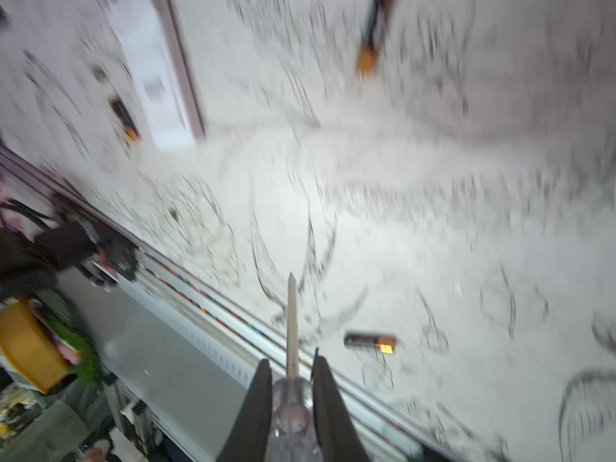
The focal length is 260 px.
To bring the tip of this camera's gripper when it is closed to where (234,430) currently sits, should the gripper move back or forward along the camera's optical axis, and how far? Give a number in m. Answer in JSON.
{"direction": "back", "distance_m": 0.033}

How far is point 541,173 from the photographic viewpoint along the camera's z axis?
14.3cm

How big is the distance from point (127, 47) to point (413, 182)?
0.251 meters

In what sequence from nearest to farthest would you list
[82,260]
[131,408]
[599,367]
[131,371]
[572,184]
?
1. [572,184]
2. [599,367]
3. [82,260]
4. [131,371]
5. [131,408]

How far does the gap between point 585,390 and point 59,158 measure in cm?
60.7

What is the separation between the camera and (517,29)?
4.91 inches

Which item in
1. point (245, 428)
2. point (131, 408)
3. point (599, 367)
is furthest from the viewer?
point (131, 408)

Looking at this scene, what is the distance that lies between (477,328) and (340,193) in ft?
0.427

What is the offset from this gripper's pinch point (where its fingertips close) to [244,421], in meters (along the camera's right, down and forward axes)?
(-0.008, -0.005, -0.031)

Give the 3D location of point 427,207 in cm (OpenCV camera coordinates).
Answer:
(7.6, -1.5, 17.3)

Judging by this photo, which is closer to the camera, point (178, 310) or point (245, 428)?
point (245, 428)

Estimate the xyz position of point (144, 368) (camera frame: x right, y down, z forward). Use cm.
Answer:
(-35.6, 27.9, 54.8)

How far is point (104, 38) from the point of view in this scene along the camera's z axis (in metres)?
0.234

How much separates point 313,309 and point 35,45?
429 millimetres

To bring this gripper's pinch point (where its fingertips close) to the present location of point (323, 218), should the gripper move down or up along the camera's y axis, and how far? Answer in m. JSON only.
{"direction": "up", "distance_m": 0.058}

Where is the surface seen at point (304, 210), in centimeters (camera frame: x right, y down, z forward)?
(-0.3, -1.6, 21.4)

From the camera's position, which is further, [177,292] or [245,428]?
[177,292]

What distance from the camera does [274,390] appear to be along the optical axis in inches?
3.06

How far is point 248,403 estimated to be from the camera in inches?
2.77

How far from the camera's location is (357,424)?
11.59 inches

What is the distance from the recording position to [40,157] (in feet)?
1.269

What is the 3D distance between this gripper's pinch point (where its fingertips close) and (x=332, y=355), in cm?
19.0

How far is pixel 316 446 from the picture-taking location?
0.062 m

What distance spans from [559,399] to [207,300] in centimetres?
33.4

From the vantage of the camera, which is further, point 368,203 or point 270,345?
point 270,345

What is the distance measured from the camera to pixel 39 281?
12.29 inches

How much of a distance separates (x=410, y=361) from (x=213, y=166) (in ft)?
0.781
